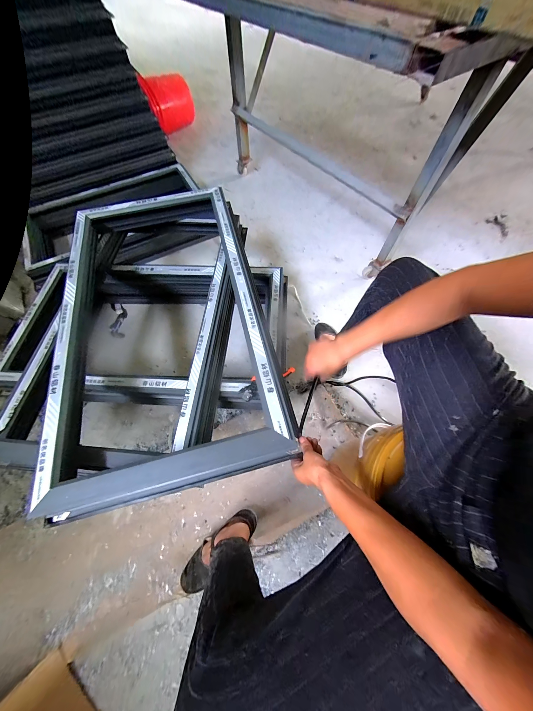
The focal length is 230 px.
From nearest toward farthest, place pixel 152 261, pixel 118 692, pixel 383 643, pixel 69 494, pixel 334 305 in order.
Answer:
pixel 383 643 → pixel 69 494 → pixel 118 692 → pixel 334 305 → pixel 152 261

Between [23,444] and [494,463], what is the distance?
0.902 m

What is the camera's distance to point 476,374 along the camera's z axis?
376 millimetres

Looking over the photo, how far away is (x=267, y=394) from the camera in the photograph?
47.9 cm

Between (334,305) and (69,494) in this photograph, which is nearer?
(69,494)

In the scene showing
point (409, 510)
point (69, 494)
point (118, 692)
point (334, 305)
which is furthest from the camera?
point (334, 305)

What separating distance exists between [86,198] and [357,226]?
149.6cm

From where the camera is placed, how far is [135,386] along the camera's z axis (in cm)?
65.4

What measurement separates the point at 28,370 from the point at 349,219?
4.995ft

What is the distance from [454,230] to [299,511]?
5.072 ft

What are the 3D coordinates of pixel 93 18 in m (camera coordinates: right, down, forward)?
(-0.660, -1.286, 0.865)

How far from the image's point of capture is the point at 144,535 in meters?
0.691

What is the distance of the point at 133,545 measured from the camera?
679 millimetres

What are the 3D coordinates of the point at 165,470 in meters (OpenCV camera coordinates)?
(-0.189, 0.216, 0.426)

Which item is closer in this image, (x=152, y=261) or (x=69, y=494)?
(x=69, y=494)

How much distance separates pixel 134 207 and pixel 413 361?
938 mm

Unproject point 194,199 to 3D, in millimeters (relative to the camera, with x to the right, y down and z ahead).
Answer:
(-247, -535, 777)

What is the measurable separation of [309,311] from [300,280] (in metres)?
0.188

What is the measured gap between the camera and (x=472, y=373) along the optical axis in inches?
14.90

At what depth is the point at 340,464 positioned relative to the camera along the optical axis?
0.673 meters

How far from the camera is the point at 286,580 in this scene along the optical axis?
0.657 m

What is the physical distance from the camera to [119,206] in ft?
2.441

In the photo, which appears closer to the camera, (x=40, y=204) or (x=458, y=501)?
(x=458, y=501)
